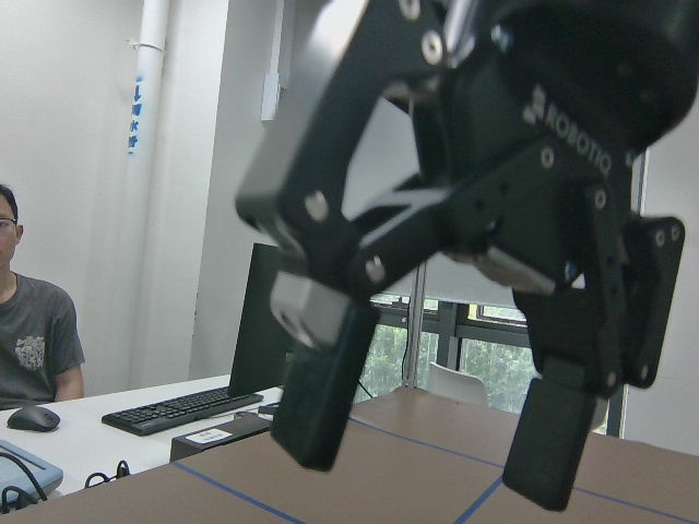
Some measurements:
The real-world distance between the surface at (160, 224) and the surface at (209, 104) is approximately 0.62 meters.
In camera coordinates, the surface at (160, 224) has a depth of 2.45 meters.
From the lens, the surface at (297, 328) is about 0.12 meters away.
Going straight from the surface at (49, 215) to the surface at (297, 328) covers 2.52 meters.
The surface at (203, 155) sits 2.37 meters from the camera.
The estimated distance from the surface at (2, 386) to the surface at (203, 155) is 1.32 meters.
